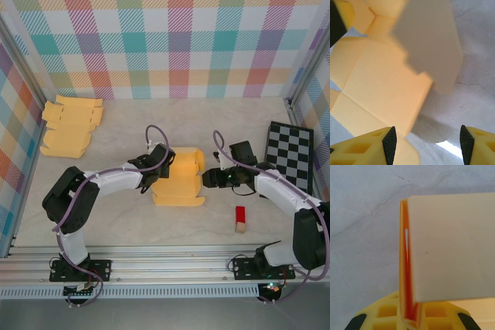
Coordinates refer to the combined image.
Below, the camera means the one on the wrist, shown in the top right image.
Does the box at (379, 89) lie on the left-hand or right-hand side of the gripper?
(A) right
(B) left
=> B
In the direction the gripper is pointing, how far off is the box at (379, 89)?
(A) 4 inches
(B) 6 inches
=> A
